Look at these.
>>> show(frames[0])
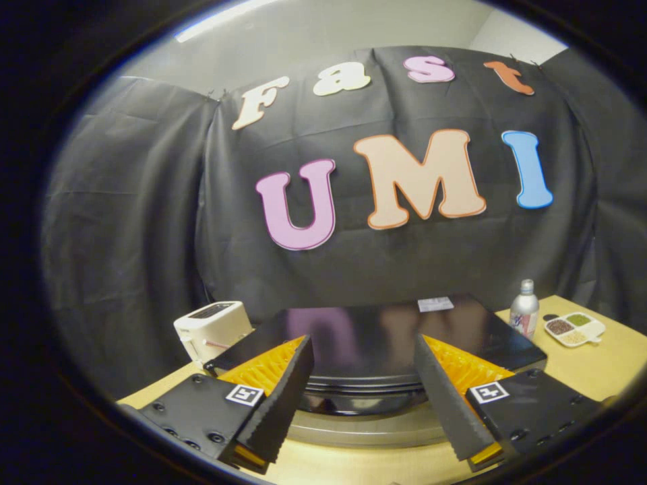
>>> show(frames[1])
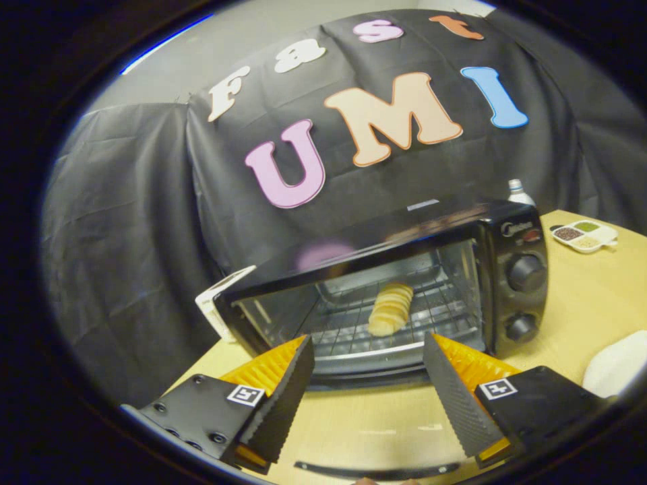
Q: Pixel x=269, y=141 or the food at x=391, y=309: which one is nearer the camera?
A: The food at x=391, y=309.
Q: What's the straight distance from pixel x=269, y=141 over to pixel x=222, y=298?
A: 0.688m.
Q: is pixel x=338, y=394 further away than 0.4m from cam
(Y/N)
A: N.
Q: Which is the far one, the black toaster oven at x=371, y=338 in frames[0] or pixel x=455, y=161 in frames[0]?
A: Pixel x=455, y=161 in frames[0].
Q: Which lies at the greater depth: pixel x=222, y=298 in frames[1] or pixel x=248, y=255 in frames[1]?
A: Pixel x=248, y=255 in frames[1].
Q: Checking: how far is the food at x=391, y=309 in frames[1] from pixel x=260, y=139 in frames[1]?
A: 0.781m.
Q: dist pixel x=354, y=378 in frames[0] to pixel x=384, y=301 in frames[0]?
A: 0.494m.
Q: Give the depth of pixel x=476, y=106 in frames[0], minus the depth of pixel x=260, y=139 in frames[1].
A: -0.255m.
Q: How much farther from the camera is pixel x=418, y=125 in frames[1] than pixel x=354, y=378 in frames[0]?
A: 0.356m.
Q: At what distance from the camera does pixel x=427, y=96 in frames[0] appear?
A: 0.517m.
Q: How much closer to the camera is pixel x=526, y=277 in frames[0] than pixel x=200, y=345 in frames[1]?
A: 0.245m.
